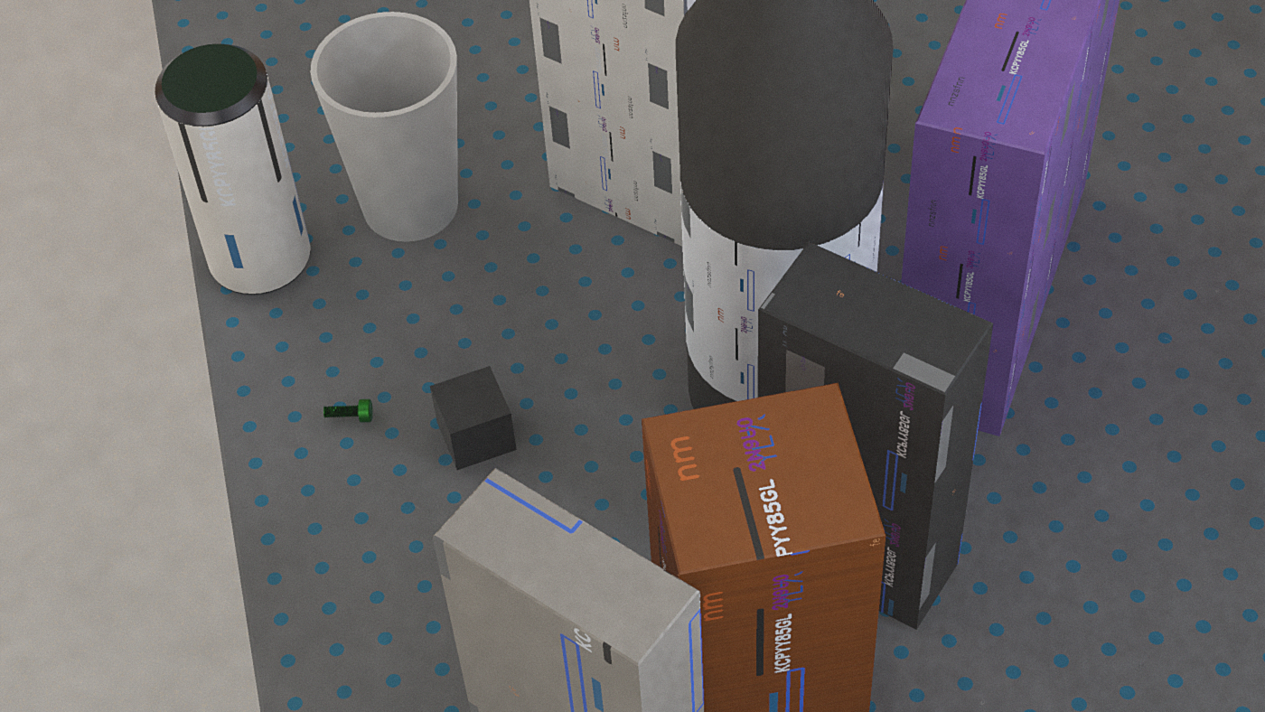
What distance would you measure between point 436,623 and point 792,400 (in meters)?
0.247

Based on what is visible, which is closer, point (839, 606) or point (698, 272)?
point (839, 606)

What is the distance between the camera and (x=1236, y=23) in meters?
1.196

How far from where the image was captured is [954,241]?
93.9 centimetres

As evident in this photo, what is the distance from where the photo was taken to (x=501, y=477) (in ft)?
2.663

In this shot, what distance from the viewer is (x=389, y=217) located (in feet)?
3.639

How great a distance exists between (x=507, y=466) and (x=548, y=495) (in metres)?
0.027

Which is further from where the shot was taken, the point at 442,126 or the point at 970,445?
the point at 442,126

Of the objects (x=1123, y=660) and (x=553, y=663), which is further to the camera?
(x=1123, y=660)

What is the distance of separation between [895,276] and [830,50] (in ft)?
0.904

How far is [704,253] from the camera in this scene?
0.939 m

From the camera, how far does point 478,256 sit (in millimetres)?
1119

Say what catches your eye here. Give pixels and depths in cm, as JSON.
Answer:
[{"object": "box", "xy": [1005, 168], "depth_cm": 89.2}]

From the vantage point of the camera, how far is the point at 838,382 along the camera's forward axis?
0.866 meters

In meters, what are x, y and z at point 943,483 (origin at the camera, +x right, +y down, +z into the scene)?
(0.129, 0.053, 0.896)

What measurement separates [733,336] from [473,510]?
0.678 ft

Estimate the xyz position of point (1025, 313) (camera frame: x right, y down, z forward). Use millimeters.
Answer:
(179, -19, 988)

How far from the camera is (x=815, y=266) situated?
0.872 metres
